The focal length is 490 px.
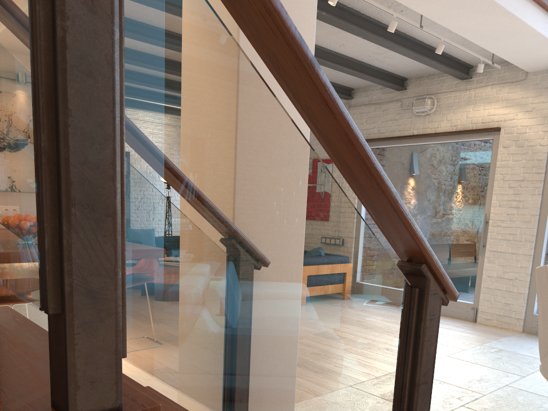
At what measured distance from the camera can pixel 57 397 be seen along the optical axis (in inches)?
29.8

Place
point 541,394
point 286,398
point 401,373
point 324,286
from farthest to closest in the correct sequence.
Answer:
point 541,394, point 401,373, point 324,286, point 286,398

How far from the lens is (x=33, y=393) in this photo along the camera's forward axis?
0.84 meters

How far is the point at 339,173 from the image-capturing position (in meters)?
7.69

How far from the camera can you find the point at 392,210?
128cm

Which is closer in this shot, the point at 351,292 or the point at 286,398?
the point at 286,398

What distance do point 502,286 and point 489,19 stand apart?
9.62ft

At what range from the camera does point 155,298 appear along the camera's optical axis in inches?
33.8

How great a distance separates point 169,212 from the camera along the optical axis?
877 millimetres

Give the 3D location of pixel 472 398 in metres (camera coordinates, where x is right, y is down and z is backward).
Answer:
(1.42, 1.36, -3.32)

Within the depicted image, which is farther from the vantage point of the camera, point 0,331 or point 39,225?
point 0,331

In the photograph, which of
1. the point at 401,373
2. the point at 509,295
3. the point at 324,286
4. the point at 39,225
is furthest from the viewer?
the point at 509,295

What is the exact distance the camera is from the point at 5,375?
921mm

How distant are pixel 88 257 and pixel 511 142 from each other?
5.92m

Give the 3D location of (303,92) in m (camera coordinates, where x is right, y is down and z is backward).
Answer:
(0.06, -0.23, -1.10)

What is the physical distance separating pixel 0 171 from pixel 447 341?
16.3ft

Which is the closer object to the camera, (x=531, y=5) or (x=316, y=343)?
(x=316, y=343)

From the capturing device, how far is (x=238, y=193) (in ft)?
3.21

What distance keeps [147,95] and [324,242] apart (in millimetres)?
515

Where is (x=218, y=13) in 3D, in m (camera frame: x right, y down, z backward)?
(-0.24, -0.80, -2.28)

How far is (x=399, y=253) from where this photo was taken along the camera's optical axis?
143 cm

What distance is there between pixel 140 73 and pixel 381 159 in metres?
6.65

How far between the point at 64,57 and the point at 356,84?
6933 millimetres
